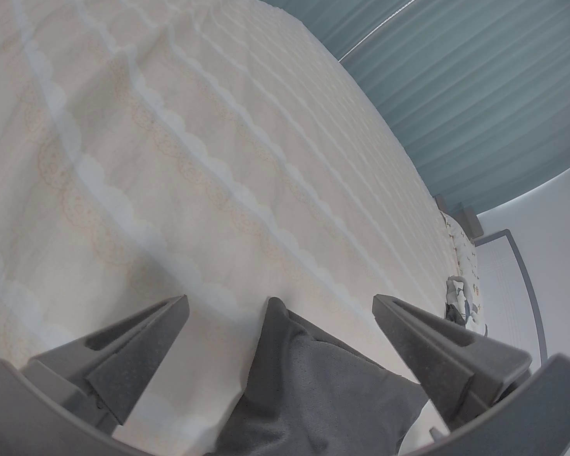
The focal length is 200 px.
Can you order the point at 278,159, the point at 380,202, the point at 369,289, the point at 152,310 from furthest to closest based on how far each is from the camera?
the point at 380,202
the point at 369,289
the point at 278,159
the point at 152,310

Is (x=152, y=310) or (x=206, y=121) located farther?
(x=206, y=121)

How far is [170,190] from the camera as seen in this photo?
0.120 metres

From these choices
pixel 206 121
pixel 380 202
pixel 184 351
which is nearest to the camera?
pixel 184 351

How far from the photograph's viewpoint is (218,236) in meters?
0.136

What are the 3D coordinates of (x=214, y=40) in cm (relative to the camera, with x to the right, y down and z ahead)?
(-9.9, -26.0, 19.8)

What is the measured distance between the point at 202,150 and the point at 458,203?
2.043 meters

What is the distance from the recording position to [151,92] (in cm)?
12.2

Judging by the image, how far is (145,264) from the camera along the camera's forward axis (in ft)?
0.325

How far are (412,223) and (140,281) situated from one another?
0.599m

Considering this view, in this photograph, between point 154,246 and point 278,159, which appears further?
point 278,159

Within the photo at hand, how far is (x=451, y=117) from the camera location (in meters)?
1.002

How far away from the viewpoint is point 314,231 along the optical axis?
0.208 m

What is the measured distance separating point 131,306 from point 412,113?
1.617 meters

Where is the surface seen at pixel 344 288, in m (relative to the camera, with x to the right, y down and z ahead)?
(0.064, 0.066, 0.213)

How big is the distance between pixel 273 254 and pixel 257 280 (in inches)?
1.06

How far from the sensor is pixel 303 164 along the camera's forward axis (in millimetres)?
234

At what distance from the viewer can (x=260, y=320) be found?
137 millimetres

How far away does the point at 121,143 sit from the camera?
0.101 metres

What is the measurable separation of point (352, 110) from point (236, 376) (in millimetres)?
629

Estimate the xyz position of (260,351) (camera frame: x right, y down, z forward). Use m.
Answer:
(-0.016, 0.085, 0.127)

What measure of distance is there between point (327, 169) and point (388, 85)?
4.297 feet

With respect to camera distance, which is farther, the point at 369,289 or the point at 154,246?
the point at 369,289
